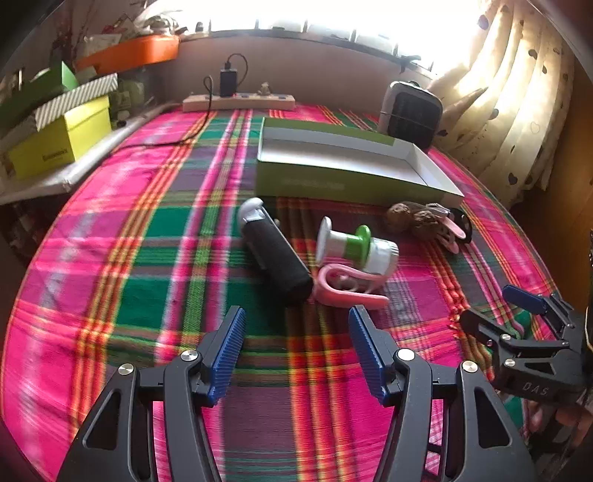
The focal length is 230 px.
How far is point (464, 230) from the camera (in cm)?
20.3
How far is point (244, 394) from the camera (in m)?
0.10
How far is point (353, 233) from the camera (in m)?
0.19
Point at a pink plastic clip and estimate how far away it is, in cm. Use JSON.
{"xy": [340, 298], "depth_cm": 12.9}
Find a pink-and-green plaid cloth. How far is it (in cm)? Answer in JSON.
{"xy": [143, 263], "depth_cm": 14.0}
